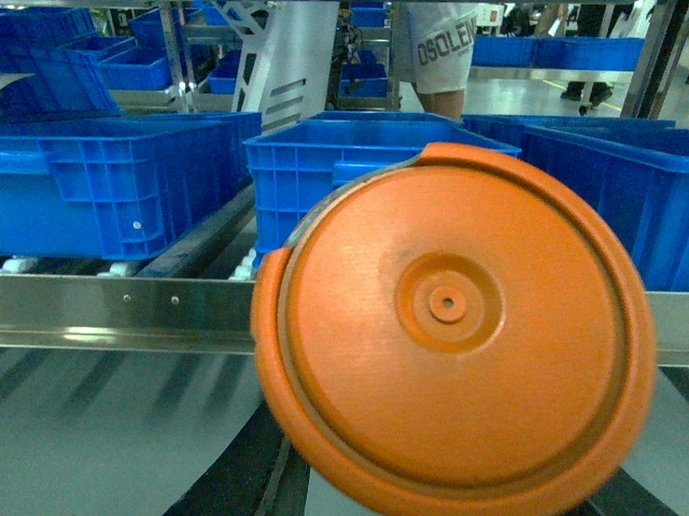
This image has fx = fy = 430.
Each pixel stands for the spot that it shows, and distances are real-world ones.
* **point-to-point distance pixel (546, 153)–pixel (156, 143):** 65.7 cm.
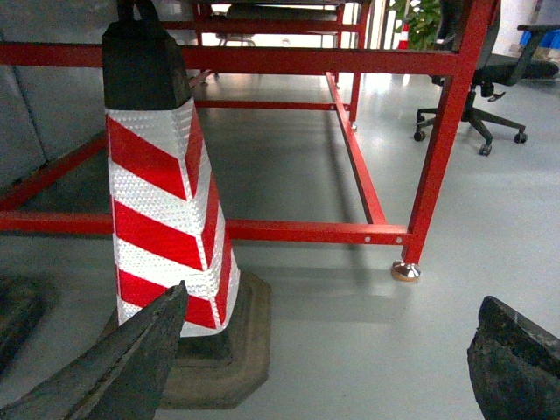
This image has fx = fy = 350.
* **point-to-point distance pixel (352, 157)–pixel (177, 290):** 133.9 cm.
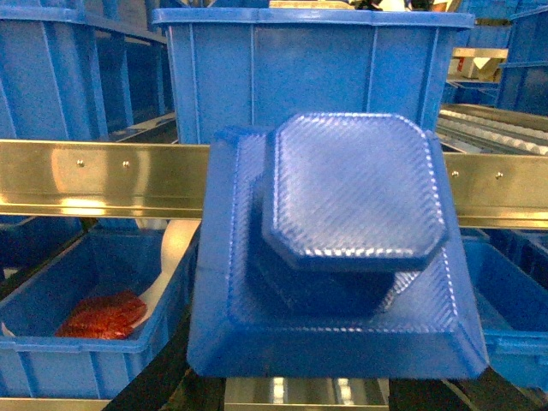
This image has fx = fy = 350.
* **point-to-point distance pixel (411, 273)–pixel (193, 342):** 4.1 cm.
